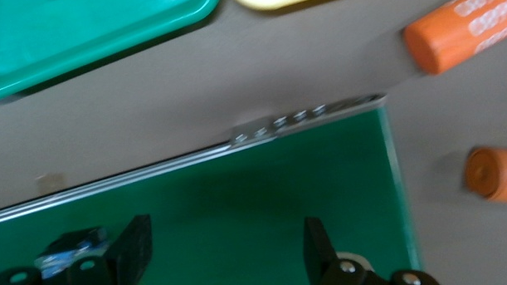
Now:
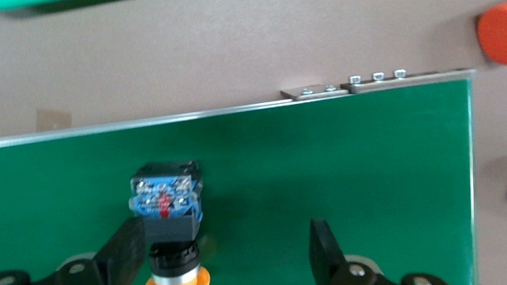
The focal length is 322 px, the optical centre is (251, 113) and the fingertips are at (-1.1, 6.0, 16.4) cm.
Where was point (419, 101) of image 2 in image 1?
[338, 135]
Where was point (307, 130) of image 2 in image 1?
[245, 173]
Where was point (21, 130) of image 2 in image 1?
[25, 195]
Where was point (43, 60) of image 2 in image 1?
[31, 134]
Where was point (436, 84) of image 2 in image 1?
[350, 118]
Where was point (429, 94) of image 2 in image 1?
[345, 127]
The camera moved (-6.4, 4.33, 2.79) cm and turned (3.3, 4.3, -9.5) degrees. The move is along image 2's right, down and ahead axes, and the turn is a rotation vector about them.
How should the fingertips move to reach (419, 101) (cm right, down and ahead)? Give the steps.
In image 1: (338, 135)
Lens distortion: small
Without the rotation = (338, 135) rotated by (-3.3, -4.3, 9.5) degrees = (307, 165)
Disparity in x = 307 - 419 = -112 px
Pixels from centre = 307 - 251 = 56 px
Depth = (focal length * move right - pixels from centre * move ahead) / disparity = (322 * (-6.4) - 56 * 2.79) / (-112) = (-2060.8 - 156.24) / (-112) = -2217.04 / (-112) = 19.8 cm
Right of the camera = (x - centre x) * depth / focal length = (419 - 251) * 19.8 / 322 = 10.3 cm
Down from the camera = (y - centre y) * depth / focal length = (101 - 113) * 19.8 / 322 = -0.7 cm
From the fingertips = (right, down, depth) - fingertips = (10.3, -0.7, 19.8) - (-1.1, 6.0, 16.4) = (11.4, -6.7, 3.4) cm
Would closing now pinch that exact spot? no
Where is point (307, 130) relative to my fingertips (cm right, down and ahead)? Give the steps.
In image 1: (245, 173)
Lens distortion: small
Without the rotation = (245, 173) rotated by (-3.3, -4.3, 9.5) degrees = (209, 189)
Disparity in x = 209 - 307 = -98 px
Pixels from centre = 209 - 251 = -42 px
Depth = (focal length * move right - pixels from centre * move ahead) / disparity = (322 * (-6.4) - (-42) * 2.79) / (-98) = (-2060.8 - (-117.18)) / (-98) = -1943.62 / (-98) = 19.8 cm
Right of the camera = (x - centre x) * depth / focal length = (307 - 251) * 19.8 / 322 = 3.4 cm
Down from the camera = (y - centre y) * depth / focal length = (130 - 113) * 19.8 / 322 = 1.0 cm
From the fingertips = (right, down, depth) - fingertips = (3.4, 1.0, 19.8) - (-1.1, 6.0, 16.4) = (4.5, -5.0, 3.4) cm
Would closing now pinch that exact spot? no
